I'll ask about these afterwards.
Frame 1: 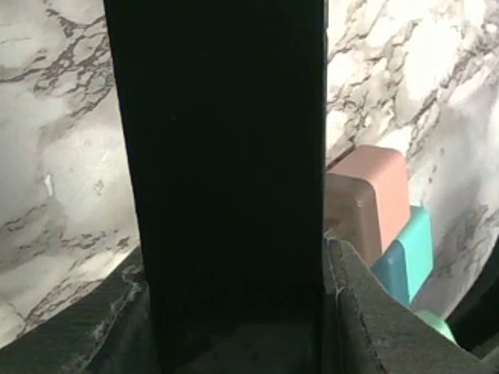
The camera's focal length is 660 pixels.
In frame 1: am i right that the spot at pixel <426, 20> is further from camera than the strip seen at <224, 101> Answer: yes
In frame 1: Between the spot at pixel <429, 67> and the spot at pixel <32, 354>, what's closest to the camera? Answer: the spot at pixel <32, 354>
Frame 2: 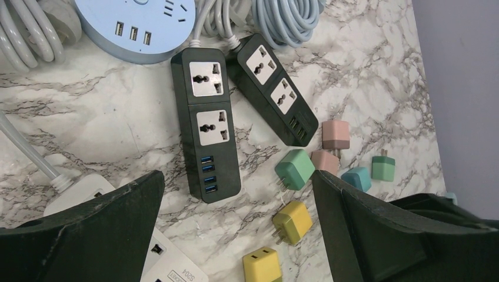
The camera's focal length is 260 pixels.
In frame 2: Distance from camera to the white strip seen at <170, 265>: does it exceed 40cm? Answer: no
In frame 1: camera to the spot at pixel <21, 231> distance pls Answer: 18.4cm
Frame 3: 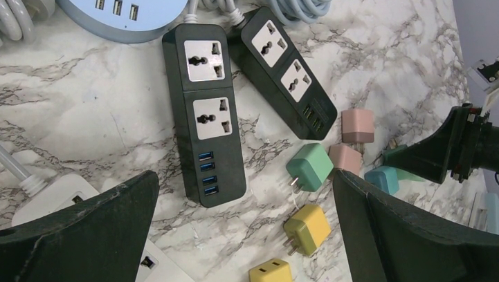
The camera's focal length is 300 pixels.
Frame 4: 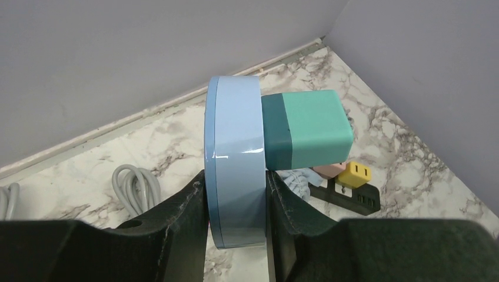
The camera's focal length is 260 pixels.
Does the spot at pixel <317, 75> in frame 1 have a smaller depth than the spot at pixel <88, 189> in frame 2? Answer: yes
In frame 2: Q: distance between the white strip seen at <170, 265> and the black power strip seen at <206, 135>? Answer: 12.8cm
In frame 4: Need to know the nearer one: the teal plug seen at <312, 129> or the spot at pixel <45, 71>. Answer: the teal plug seen at <312, 129>
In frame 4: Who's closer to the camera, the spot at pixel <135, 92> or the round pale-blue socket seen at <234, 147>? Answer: the round pale-blue socket seen at <234, 147>
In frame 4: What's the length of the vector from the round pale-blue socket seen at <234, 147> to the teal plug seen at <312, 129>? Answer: 4.0cm
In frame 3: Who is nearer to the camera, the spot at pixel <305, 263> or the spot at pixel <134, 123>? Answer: the spot at pixel <134, 123>
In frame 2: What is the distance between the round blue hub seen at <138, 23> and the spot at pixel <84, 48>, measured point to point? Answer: 5.5cm
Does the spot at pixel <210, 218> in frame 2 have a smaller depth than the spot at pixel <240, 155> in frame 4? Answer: no
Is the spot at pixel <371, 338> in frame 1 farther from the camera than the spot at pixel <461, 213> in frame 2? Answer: no
